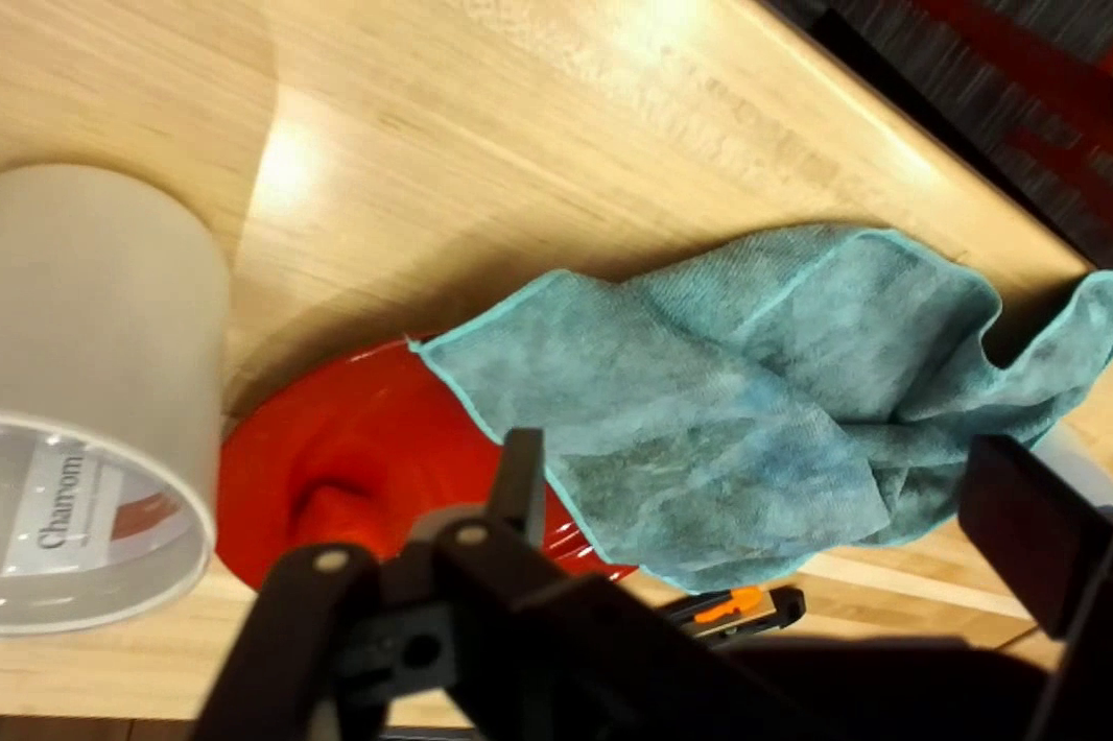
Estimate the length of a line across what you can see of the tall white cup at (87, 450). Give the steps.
Actual size ≈ 14.2 cm
Opposite edges: (87, 167), (87, 628)
Size in pixels = 628 − 167 = 461 px
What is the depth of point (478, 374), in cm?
31.3
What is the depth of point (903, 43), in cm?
138.2
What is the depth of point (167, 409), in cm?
20.1
